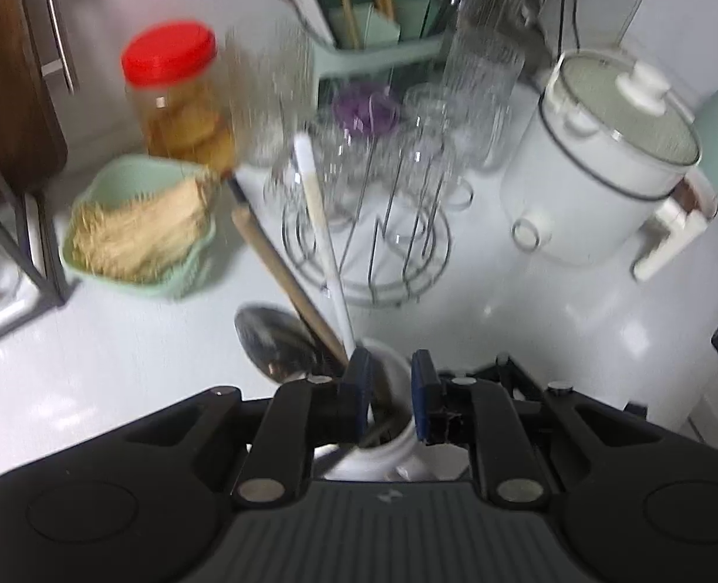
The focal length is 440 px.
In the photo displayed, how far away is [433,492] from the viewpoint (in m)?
0.062

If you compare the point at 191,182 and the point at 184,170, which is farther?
the point at 184,170

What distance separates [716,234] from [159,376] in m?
0.782

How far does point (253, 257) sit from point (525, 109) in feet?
1.513

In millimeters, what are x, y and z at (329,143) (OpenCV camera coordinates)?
(-25, -117, 337)

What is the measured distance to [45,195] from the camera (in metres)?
0.425

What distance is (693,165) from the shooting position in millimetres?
306

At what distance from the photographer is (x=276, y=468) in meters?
0.070

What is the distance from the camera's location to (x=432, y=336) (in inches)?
15.81

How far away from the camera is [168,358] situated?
36.4cm

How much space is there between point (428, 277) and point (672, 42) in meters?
0.854

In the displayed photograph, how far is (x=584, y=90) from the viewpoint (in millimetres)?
327

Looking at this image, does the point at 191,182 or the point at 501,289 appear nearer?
the point at 191,182

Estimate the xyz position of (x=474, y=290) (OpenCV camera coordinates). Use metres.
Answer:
(0.115, -0.001, 0.430)

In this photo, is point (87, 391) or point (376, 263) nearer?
point (87, 391)

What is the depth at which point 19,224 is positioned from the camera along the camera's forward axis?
317mm

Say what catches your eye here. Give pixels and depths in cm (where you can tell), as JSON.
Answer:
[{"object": "white jar", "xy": [386, 453], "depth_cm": 22.9}, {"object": "steel ladle", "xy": [275, 341], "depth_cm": 22.6}, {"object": "white chopstick", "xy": [322, 236]}, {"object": "wooden stick", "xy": [287, 276]}]

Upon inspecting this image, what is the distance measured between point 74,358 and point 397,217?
359mm
